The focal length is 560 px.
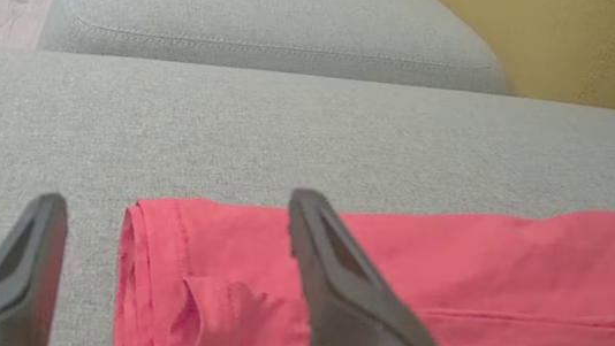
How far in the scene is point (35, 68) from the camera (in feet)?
1.25

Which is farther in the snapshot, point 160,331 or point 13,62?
point 13,62

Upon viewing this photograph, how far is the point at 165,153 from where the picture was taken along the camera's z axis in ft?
1.03

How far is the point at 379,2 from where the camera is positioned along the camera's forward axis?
739 millimetres

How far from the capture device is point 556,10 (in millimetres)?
735

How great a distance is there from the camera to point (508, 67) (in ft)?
2.64

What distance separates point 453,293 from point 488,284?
0.77 inches

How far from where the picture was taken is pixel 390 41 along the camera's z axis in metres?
0.68

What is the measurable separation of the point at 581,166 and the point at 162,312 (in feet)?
1.08

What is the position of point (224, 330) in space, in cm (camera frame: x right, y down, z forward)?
(-2.6, 5.0, 17.9)

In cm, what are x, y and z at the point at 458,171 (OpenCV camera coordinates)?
(9.0, -0.1, 37.5)

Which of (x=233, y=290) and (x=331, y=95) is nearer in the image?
(x=233, y=290)

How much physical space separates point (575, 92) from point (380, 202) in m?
0.49

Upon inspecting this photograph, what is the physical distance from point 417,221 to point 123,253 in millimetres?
143

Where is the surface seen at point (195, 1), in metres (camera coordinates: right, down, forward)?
(-0.125, -0.194, 0.622)

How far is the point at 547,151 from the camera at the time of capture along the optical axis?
43.2 cm

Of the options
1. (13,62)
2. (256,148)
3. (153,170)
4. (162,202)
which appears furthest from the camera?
(13,62)

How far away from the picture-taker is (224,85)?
1.388ft

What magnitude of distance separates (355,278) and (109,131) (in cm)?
26.8

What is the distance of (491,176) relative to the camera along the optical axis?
380 mm

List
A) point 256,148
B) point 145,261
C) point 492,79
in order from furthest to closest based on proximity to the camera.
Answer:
point 492,79, point 256,148, point 145,261

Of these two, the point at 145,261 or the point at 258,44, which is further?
the point at 258,44

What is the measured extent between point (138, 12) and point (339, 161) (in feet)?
1.16
